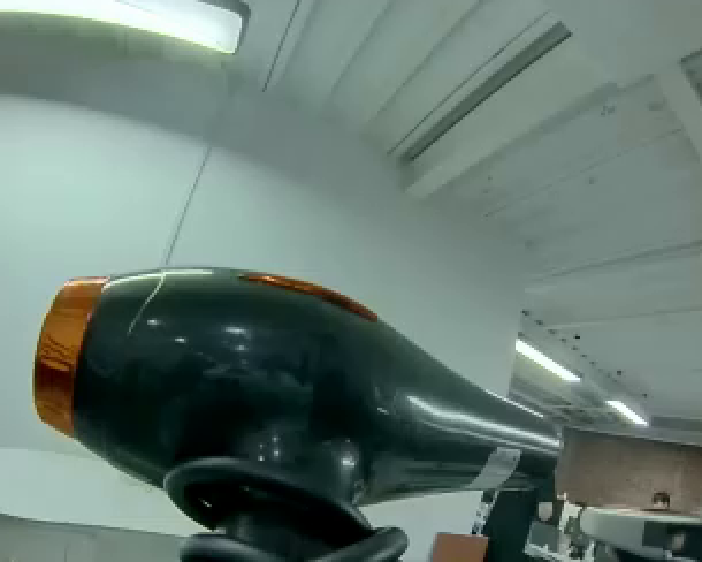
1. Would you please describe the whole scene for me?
A dark, glossy appliance with orange accents fills much of the foreground, seen from a low angle. Behind it are a pale wall and a light ceiling with beams and bright lamps. Some smaller items and a brownish wall are visible in the background at the lower right.
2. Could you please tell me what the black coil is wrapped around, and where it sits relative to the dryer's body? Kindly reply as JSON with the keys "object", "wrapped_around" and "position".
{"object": "black coil", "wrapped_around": "the handle of the hair dryer", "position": "under the dryer's body"}
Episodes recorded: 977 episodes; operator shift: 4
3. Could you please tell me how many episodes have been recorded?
977 episodes
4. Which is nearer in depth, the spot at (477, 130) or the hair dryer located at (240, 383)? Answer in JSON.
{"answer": "hair dryer located at (240, 383)"}
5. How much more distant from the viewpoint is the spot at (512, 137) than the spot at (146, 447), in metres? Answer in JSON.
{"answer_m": 1.38}
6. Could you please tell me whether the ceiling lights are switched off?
No, they are lit.
